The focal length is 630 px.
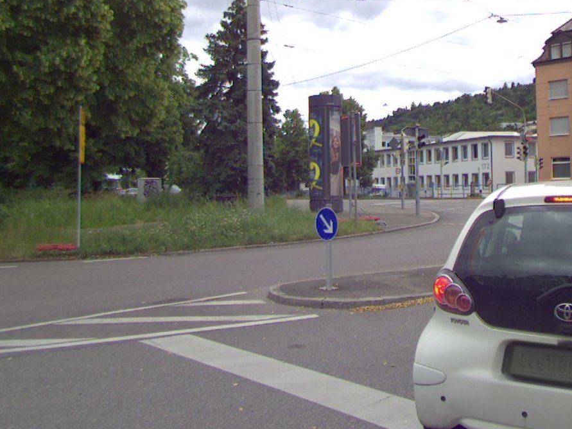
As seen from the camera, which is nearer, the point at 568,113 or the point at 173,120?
the point at 173,120

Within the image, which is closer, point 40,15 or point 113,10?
point 40,15

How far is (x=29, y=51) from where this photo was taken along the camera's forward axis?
16108 millimetres

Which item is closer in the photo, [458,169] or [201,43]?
[201,43]

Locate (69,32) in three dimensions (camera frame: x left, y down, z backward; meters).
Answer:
(5.31, -4.35, -15.99)

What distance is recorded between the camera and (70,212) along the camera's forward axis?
94.4ft

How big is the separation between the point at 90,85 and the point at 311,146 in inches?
458

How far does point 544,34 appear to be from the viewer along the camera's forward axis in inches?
2111

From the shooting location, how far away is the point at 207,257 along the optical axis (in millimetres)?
13152

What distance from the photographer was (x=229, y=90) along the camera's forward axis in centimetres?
3140

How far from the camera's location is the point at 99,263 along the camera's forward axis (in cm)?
1267

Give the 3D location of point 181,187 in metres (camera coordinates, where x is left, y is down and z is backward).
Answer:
(5.18, -1.32, -32.51)

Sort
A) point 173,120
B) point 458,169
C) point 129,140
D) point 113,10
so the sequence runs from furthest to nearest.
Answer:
1. point 458,169
2. point 173,120
3. point 129,140
4. point 113,10

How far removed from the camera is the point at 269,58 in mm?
32721

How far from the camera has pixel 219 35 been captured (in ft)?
105

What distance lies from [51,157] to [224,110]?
1227 cm

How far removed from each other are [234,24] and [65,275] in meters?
24.3

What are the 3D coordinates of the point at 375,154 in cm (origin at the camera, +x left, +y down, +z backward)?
(-1137, -726, -7852)

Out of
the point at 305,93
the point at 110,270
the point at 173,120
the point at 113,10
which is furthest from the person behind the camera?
the point at 173,120

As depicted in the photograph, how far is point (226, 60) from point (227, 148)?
4361mm

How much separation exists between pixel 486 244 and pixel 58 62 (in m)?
14.3

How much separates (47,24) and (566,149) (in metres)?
47.1

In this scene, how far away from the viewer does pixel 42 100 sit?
17.3 m
